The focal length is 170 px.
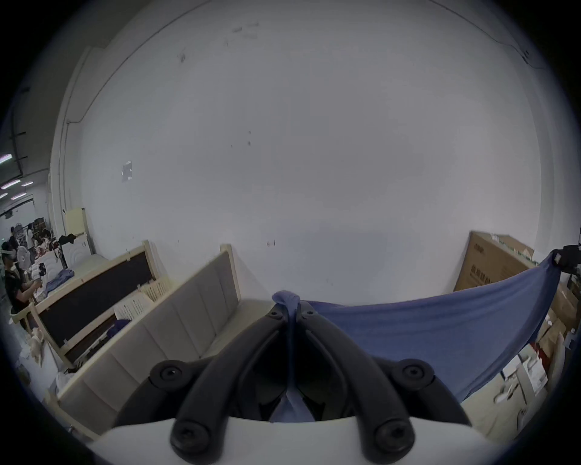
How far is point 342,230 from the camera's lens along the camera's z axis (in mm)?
851

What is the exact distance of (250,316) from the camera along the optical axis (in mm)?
918

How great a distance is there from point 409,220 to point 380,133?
46.9 centimetres

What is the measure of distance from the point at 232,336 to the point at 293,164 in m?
0.932

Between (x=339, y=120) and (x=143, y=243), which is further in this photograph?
(x=143, y=243)

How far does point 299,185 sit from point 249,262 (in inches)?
21.15

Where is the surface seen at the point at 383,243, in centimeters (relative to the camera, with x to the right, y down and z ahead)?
(48.9, 5.3, 82.6)

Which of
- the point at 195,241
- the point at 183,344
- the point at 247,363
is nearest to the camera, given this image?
the point at 247,363

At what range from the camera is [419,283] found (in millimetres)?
842

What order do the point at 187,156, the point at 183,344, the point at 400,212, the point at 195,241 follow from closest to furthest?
the point at 183,344 < the point at 400,212 < the point at 187,156 < the point at 195,241

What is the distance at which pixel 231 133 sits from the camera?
80.7 centimetres

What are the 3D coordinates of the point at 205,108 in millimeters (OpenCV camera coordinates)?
(-511, -751, 779)

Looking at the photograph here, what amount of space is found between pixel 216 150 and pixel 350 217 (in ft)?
2.681

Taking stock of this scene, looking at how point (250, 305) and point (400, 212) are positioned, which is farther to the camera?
point (250, 305)

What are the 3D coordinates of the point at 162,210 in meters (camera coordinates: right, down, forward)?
(-0.952, -0.166, 1.040)

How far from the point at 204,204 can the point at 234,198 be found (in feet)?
0.712

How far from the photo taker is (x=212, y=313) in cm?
75.5

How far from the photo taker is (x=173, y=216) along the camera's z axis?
3.373 feet

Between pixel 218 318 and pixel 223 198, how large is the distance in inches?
26.33

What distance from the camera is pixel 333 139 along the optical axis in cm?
73.1

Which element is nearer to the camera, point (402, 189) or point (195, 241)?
point (402, 189)

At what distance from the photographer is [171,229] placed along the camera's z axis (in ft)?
3.496

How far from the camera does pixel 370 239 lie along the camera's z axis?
2.738 feet
